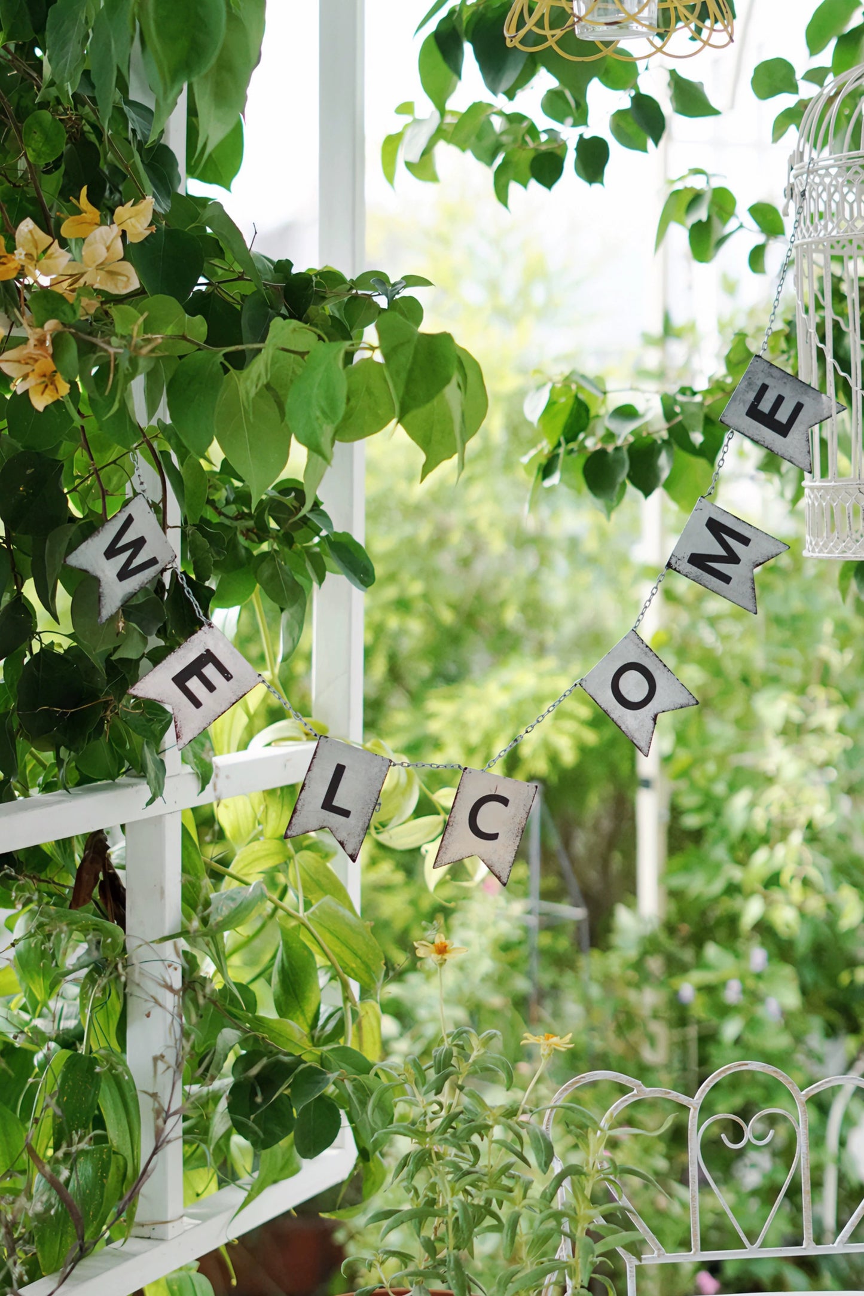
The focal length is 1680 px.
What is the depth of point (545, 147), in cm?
281.1
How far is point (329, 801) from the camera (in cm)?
215.3
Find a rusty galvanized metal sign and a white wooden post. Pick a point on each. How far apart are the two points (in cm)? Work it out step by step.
Rusty galvanized metal sign: at (198, 682), depth ~ 208.4 cm
White wooden post: at (157, 1012), depth ~ 222.6 cm
Difference across the image ~ 44.7 cm
Depth difference = 222.6 - 208.4 = 14.2 cm
Total distance = sqrt(difference across the image**2 + depth difference**2) = sqrt(44.7**2 + 14.2**2) = 46.9 cm
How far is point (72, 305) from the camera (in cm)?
194.8
